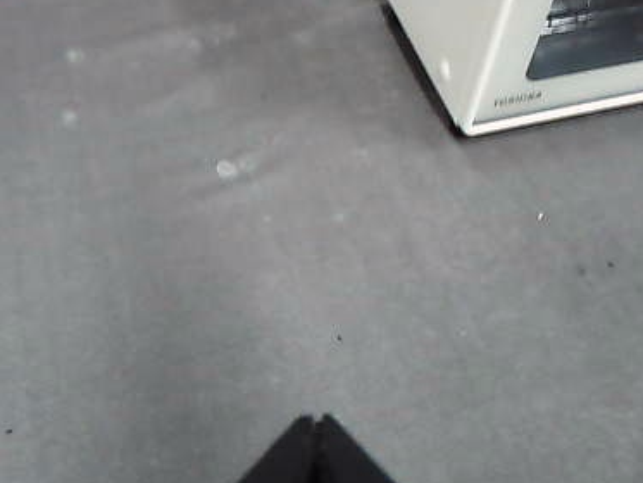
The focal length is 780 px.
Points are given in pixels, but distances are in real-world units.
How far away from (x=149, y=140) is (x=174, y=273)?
5.03 inches

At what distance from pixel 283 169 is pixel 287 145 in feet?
0.083

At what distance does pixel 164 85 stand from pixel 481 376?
352 millimetres

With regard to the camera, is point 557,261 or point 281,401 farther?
point 557,261

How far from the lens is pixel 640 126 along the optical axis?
0.667 meters

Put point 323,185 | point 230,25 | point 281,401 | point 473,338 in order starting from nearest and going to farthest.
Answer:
1. point 281,401
2. point 473,338
3. point 323,185
4. point 230,25

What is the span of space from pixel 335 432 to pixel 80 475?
0.382m

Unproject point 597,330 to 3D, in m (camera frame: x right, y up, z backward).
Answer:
(0.193, -0.062, -0.548)

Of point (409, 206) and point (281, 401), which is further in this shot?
point (409, 206)

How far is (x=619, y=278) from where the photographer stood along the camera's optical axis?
574 millimetres

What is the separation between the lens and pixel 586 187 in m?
0.624

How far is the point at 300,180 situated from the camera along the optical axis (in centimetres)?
60.9

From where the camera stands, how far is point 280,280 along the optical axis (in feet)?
1.819

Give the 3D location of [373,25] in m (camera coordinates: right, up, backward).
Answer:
(0.047, 0.195, -0.720)

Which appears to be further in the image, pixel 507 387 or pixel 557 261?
pixel 557 261

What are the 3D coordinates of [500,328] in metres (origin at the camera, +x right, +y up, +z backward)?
(0.125, -0.061, -0.543)

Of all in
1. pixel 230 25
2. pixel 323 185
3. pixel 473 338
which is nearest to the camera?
pixel 473 338

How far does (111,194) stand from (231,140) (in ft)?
0.343

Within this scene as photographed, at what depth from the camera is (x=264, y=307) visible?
0.540 metres

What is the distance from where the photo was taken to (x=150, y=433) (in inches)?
18.91

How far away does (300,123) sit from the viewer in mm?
644

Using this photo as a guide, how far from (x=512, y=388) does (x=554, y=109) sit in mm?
238

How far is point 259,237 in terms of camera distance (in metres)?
0.575
